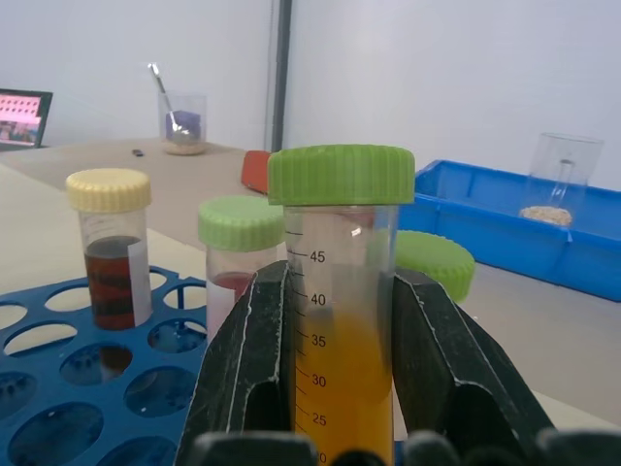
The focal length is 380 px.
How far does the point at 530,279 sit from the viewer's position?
364mm

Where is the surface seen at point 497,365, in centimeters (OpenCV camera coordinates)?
(3.0, 2.1, 6.0)

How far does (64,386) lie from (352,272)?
0.132m

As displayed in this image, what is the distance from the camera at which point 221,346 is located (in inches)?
2.59

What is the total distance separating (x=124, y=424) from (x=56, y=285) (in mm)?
118

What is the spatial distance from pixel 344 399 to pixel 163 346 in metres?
0.127

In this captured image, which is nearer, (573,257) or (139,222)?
(139,222)

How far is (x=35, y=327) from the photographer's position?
0.181 m

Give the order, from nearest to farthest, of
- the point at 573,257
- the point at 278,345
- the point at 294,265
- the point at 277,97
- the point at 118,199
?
the point at 278,345 → the point at 294,265 → the point at 118,199 → the point at 573,257 → the point at 277,97

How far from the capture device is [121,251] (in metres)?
0.173

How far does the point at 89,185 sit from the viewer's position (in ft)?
0.536

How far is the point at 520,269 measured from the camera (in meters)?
0.369

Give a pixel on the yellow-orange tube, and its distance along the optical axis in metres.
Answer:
(339, 321), 0.082 metres

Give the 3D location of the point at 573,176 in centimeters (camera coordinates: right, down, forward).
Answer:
(30.2, -6.3, 42.8)

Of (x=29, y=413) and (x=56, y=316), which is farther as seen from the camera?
(x=56, y=316)

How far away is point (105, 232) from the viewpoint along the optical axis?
168mm

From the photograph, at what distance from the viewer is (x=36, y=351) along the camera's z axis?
16.4 centimetres

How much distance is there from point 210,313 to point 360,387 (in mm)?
89
